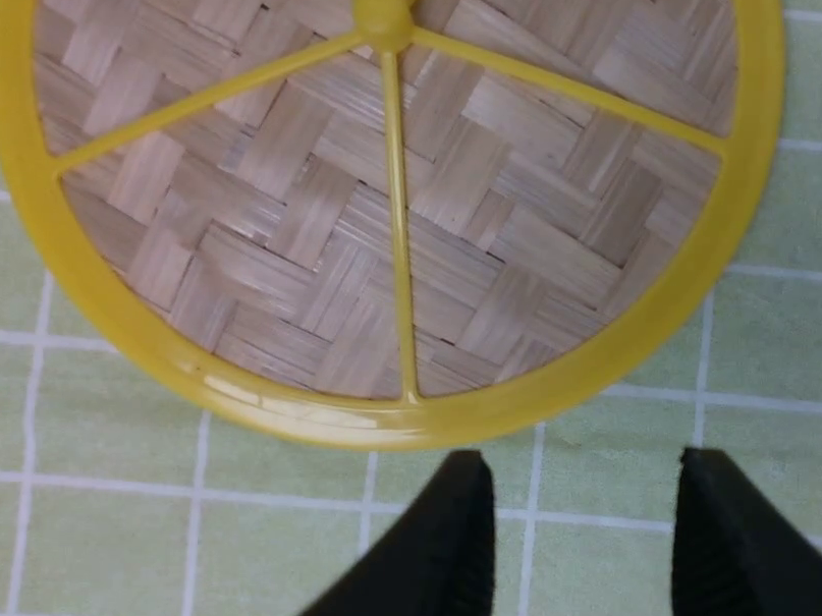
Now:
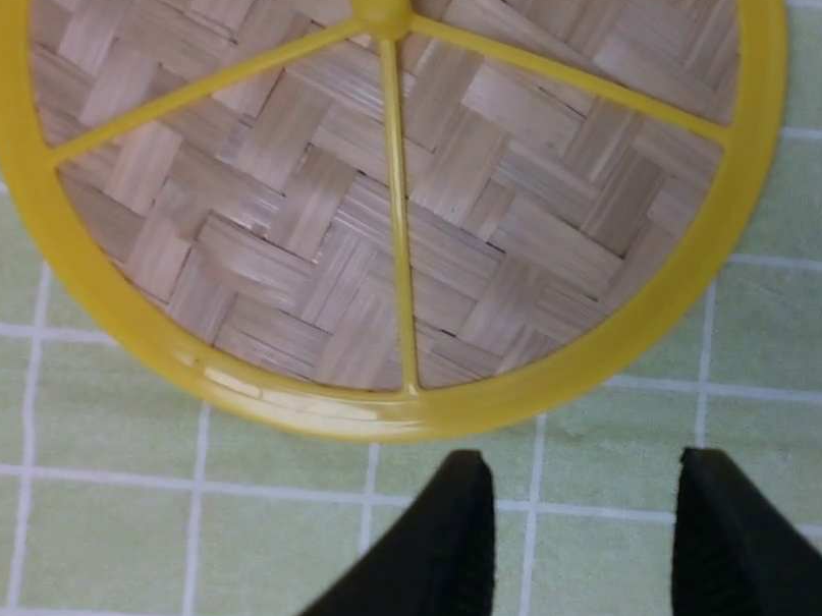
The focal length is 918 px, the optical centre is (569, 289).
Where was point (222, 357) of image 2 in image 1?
[223, 365]
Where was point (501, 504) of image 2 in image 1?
[500, 512]
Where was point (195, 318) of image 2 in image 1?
[196, 326]
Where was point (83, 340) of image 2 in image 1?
[84, 348]
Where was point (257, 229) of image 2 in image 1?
[258, 238]
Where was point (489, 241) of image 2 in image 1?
[489, 251]
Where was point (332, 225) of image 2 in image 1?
[333, 234]
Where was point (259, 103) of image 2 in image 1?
[261, 113]
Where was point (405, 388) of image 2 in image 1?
[405, 396]
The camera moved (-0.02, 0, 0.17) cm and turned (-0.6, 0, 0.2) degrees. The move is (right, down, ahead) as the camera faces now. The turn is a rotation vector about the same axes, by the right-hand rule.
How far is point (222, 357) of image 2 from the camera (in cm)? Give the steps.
Match in image 1: (223, 365)
Lens distortion: small
With the camera's turn undone = (223, 365) rotated by (0.6, 0, -0.2) degrees = (224, 357)
Parallax in x = 224 − 222 = 2 px, too small to triangulate
Depth ≈ 24.0 cm
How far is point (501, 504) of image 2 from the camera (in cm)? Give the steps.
Match in image 1: (500, 512)
Lens distortion: small
With the camera's turn undone = (500, 512) rotated by (0.6, 0, -0.2) degrees = (501, 502)
Parallax in y = 502 − 504 = -2 px, too small to triangulate
Depth ≈ 26.2 cm
